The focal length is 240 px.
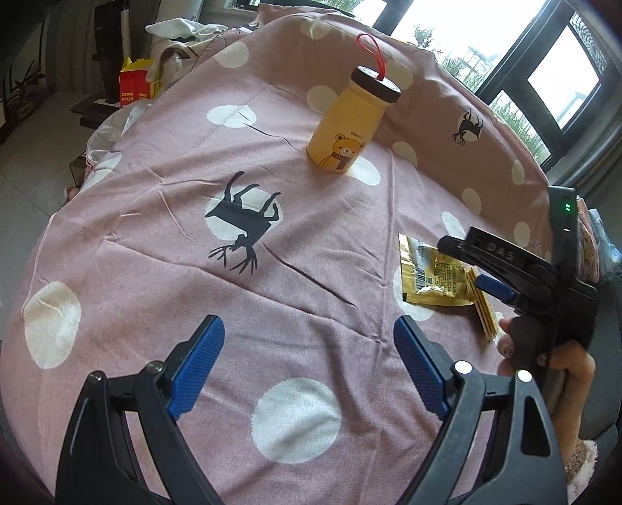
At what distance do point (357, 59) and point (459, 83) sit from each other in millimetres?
269

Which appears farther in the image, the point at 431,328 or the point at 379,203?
the point at 379,203

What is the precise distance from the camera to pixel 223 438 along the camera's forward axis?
4.36 inches

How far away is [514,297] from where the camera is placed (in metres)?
0.181

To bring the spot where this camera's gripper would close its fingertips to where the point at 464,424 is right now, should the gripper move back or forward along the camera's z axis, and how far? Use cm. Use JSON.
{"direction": "back", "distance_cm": 8.7}

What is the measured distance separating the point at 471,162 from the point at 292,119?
0.404 m

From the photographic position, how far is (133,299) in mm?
128

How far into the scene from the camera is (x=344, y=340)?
18.1cm

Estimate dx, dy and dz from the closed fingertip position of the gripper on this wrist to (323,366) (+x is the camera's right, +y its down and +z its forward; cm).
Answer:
(0.9, 5.0, 3.5)

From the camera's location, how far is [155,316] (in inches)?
5.17

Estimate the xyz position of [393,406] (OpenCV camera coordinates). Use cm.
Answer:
(7.0, 13.0, 16.6)

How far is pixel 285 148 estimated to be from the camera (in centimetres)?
27.6

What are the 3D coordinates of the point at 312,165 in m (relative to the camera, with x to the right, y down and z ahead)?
(0.001, -0.111, 0.282)

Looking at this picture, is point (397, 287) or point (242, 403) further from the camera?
point (397, 287)

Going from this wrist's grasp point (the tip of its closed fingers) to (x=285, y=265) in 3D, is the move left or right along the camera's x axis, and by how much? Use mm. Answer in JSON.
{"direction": "left", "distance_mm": 21}

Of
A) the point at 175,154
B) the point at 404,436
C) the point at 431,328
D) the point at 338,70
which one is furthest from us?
the point at 338,70

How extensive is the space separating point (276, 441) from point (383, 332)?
130 millimetres

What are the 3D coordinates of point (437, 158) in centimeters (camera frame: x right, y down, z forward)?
(27.1, -20.6, 43.3)

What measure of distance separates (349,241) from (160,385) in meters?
0.208

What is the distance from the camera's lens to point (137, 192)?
16.3 centimetres

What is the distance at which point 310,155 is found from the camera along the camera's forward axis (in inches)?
11.43

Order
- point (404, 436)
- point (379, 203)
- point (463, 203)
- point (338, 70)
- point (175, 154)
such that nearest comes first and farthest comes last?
point (404, 436), point (175, 154), point (379, 203), point (338, 70), point (463, 203)

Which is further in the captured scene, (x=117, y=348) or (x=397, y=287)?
(x=397, y=287)

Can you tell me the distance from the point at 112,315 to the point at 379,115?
317 mm

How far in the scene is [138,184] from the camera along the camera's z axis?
0.166 metres

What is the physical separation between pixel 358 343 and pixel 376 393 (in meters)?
0.047

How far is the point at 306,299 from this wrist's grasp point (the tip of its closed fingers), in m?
0.059
